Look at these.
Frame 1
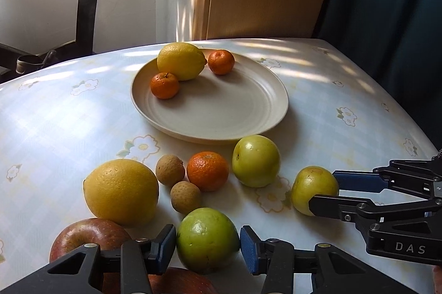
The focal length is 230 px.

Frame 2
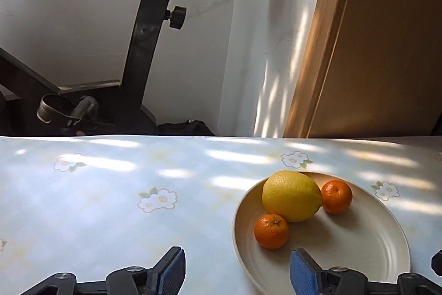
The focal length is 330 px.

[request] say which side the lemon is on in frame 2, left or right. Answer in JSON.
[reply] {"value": "right"}
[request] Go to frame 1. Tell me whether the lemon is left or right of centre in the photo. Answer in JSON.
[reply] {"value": "left"}
